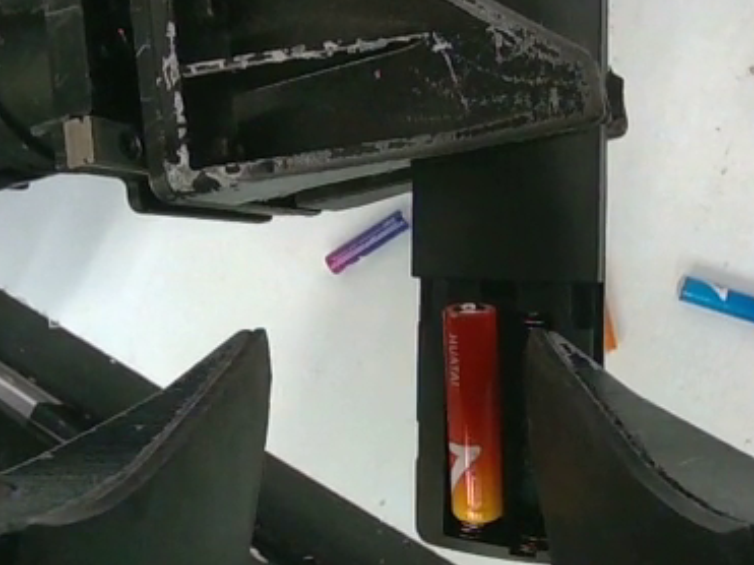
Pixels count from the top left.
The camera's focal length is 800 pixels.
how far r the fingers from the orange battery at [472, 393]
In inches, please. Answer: 0.7
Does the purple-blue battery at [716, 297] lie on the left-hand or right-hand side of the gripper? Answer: right
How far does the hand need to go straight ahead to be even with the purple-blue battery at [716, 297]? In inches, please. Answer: 4.3
